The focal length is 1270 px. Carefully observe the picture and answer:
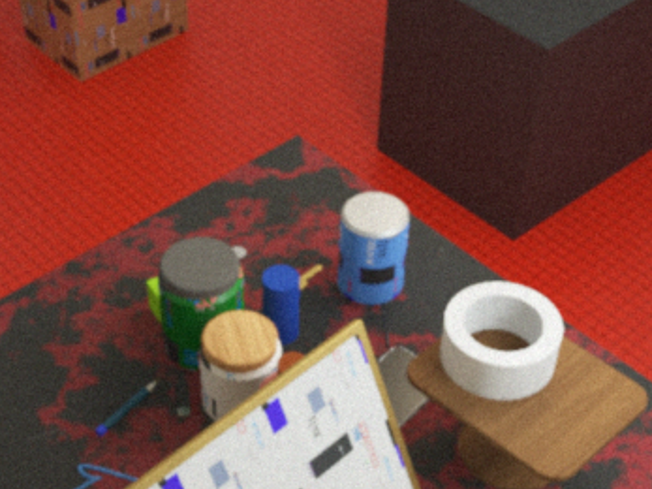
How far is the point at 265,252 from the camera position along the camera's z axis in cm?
150.9

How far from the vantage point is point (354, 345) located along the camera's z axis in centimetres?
114.1

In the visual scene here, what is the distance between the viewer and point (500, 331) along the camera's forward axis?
1.282 metres

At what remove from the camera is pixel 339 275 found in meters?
1.453

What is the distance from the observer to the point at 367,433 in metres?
1.162

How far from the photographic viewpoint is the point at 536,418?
120.1 cm

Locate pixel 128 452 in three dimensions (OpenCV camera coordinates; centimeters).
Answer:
(-20.2, 21.3, 128.5)

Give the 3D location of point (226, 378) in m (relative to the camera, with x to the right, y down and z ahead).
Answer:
(-0.099, 0.133, 1.256)

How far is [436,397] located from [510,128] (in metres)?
1.238

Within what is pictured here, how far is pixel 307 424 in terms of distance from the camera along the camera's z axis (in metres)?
1.113

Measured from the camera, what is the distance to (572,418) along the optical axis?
1.202m
